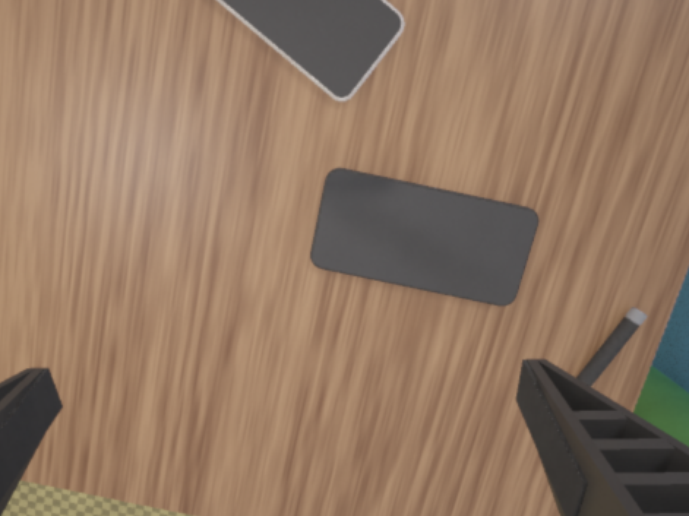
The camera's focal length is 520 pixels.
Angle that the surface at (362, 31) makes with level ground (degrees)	0
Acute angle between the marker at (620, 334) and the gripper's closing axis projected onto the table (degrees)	57
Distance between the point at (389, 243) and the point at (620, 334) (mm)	186
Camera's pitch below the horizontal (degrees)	77
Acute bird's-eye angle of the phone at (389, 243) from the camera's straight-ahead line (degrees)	81
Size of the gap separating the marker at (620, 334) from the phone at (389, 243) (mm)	78
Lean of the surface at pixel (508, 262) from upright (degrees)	90
